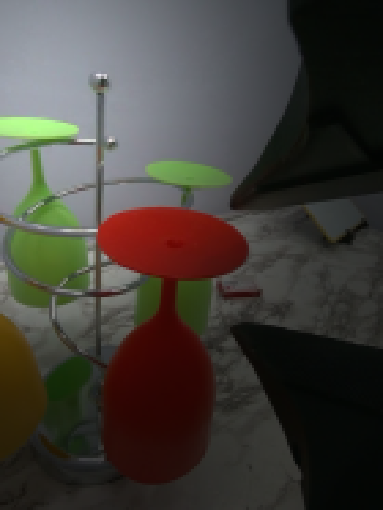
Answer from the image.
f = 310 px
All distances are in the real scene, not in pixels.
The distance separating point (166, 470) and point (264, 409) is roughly 0.181 m.
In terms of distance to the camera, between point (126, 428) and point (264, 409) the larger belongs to point (264, 409).
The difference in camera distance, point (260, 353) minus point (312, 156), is 0.033 m.
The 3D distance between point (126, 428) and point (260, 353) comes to 0.128 m.
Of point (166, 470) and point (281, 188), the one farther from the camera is point (166, 470).
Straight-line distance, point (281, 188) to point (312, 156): 0.031 m.
